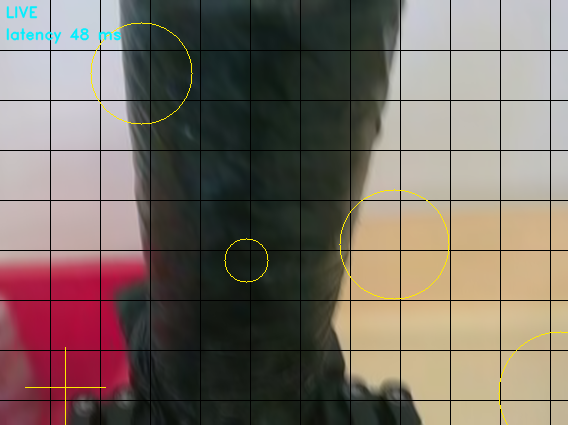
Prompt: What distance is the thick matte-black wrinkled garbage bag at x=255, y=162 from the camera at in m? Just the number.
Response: 0.087

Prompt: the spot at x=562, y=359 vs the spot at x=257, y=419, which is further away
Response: spot at x=562, y=359

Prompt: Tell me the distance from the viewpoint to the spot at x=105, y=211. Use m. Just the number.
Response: 0.464

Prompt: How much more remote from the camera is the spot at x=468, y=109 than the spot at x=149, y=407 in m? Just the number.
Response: 0.260

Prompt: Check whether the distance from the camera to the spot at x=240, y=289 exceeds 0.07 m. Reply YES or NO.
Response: YES

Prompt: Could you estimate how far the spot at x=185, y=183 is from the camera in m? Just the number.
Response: 0.091

